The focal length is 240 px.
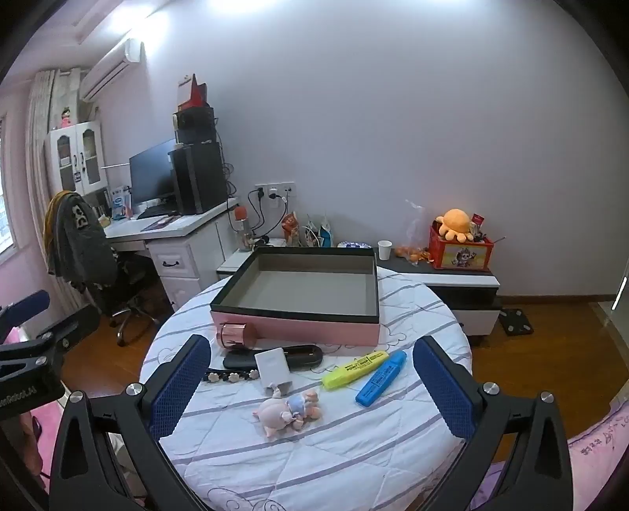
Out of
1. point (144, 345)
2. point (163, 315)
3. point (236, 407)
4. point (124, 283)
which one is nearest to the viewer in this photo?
point (236, 407)

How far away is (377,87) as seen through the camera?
3.121ft

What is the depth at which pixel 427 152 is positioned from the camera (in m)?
1.05

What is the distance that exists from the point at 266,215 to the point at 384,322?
45.86 inches

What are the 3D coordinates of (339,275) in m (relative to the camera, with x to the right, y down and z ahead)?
(0.067, 0.013, 0.545)

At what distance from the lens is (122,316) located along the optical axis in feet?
4.97

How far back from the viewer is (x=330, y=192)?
1.29 metres

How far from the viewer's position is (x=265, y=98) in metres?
1.09

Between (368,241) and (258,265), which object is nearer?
(258,265)

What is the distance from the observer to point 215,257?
1218 millimetres

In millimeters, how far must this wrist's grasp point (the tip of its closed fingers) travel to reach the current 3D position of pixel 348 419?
195

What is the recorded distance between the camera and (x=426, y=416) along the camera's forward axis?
23.3 cm

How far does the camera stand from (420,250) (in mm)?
1230

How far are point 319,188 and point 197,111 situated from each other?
80.6 centimetres

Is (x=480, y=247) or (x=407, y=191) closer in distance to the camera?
(x=480, y=247)

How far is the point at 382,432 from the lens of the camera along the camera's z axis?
0.23m

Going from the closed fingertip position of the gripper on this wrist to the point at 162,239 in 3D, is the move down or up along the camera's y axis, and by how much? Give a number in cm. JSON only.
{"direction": "up", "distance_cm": 18.0}

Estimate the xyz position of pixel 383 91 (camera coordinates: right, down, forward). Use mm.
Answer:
(375, -911, 956)

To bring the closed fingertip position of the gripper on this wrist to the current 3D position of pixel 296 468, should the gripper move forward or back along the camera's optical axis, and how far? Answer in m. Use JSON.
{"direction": "forward", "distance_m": 0.068}

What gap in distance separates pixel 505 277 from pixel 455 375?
1.72m

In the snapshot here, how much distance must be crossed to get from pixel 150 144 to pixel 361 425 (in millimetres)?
1997

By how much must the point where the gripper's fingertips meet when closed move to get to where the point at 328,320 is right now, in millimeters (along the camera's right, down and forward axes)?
(26, 37, 220)

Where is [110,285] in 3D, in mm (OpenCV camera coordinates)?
(-1142, 89, 1035)

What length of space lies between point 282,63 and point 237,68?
0.28 m

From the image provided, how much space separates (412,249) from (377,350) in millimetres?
1022

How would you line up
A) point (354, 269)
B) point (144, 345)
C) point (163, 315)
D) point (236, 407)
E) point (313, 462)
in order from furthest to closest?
point (163, 315) → point (144, 345) → point (354, 269) → point (236, 407) → point (313, 462)

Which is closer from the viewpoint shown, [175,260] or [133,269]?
[175,260]
